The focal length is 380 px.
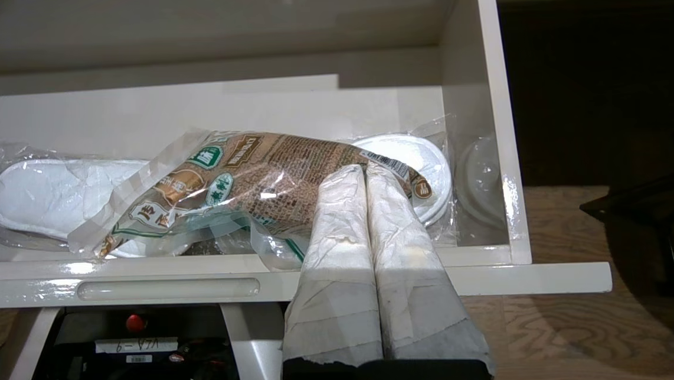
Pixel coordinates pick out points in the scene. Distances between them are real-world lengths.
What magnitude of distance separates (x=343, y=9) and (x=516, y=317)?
27.72 inches

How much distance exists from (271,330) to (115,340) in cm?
24.3

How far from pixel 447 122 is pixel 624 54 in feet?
2.497

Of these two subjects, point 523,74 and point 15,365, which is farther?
point 523,74

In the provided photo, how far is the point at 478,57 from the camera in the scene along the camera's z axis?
35.5 centimetres

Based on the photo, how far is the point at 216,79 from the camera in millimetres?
506

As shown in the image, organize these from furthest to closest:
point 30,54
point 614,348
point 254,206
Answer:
point 614,348 → point 30,54 → point 254,206

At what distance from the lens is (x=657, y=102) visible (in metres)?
0.902

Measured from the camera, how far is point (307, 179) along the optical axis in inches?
13.55

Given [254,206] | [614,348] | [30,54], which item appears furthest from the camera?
[614,348]

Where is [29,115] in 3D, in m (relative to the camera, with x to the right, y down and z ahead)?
(-0.414, -0.100, 0.502)

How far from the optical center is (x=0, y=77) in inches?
20.32

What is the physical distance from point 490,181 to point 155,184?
31.1 cm

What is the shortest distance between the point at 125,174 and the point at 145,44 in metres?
0.165

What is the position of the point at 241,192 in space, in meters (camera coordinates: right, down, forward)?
(-0.084, 0.002, 0.333)

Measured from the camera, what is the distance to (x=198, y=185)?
34.9 cm

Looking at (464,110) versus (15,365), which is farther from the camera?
(15,365)

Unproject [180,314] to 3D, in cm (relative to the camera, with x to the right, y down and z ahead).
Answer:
(-24.2, 19.2, 57.4)

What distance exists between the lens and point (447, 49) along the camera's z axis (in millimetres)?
464

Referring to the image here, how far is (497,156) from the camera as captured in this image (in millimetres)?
323

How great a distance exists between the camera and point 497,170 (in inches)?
12.81

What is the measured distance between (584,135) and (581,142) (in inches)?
0.70
